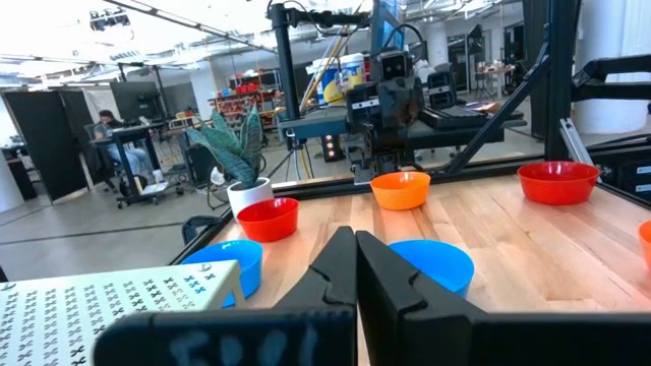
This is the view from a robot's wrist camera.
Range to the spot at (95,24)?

4.32 m.

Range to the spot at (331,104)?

1.45 m.

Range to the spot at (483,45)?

4.34 m.

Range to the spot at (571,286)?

0.42 m.

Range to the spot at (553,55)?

0.71 m.

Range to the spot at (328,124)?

1.18 m.

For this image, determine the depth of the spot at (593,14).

3.31 m.

